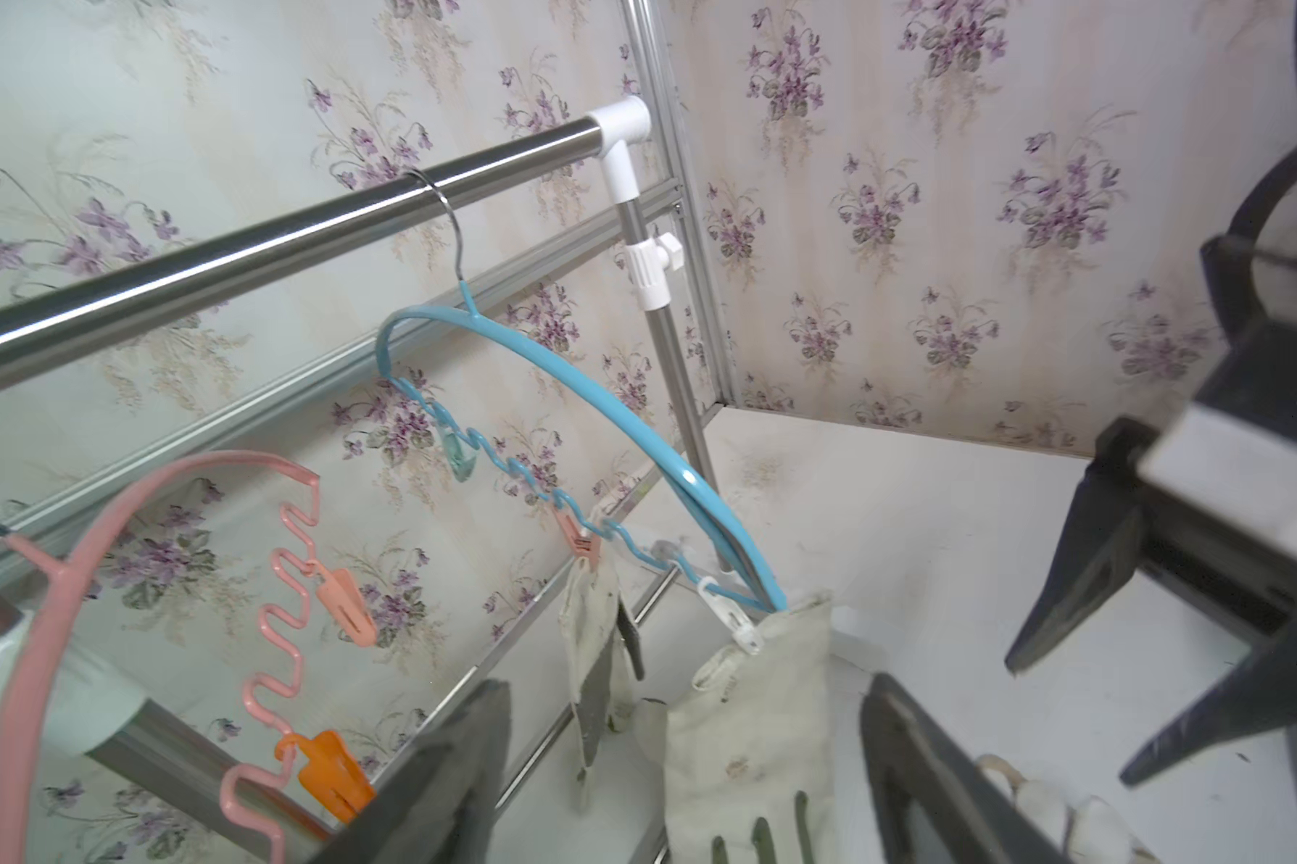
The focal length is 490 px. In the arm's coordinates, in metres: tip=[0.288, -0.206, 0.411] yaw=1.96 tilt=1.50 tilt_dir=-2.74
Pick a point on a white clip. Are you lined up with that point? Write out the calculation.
White clip: pixel (731, 615)
Where the gripper would land if lowered straight down: below the image
Error right in the image ≈ -0.015 m
Error up in the image ≈ 0.156 m
Image right, in the arm's axes = (cos(yaw), sin(yaw)) = (cos(1.96), sin(1.96)) = (-0.379, 0.925)
Image up, in the arm's axes = (-sin(yaw), cos(yaw)) = (-0.925, -0.379)
Move = error right * image right + error up * image up = -0.015 * (-0.379, 0.925) + 0.156 * (-0.925, -0.379) = (-0.139, -0.073) m
Target = tip + move = (0.288, -0.206) + (-0.139, -0.073) = (0.149, -0.279) m
Distance to move = sqrt((-0.139)^2 + (-0.073)^2) = 0.157 m
Lined up (within 0.02 m)? 0.157 >= 0.02, so no
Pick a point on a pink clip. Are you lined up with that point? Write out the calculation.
Pink clip: pixel (341, 596)
Where the gripper would land if lowered straight down: below the image
Error right in the image ≈ -0.288 m
Error up in the image ≈ 0.184 m
Image right, in the arm's axes = (cos(yaw), sin(yaw)) = (cos(1.96), sin(1.96)) = (-0.379, 0.925)
Image up, in the arm's axes = (-sin(yaw), cos(yaw)) = (-0.925, -0.379)
Move = error right * image right + error up * image up = -0.288 * (-0.379, 0.925) + 0.184 * (-0.925, -0.379) = (-0.061, -0.336) m
Target = tip + move = (0.288, -0.206) + (-0.061, -0.336) = (0.227, -0.542) m
Distance to move = sqrt((-0.061)^2 + (-0.336)^2) = 0.341 m
Lined up (within 0.02 m)? 0.341 >= 0.02, so no
